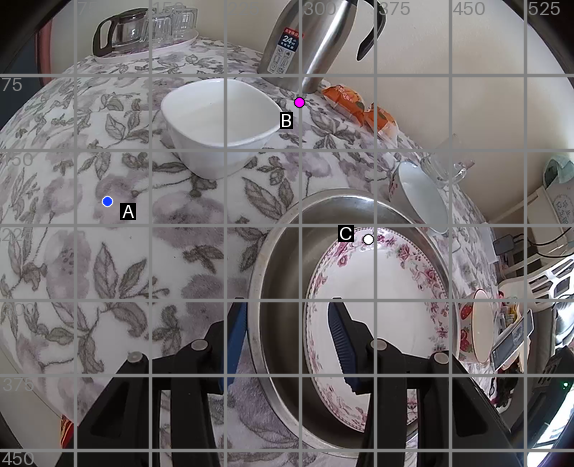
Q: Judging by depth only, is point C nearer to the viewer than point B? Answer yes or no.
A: yes
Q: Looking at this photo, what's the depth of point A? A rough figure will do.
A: roughly 16 cm
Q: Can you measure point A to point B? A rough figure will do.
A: roughly 32 cm
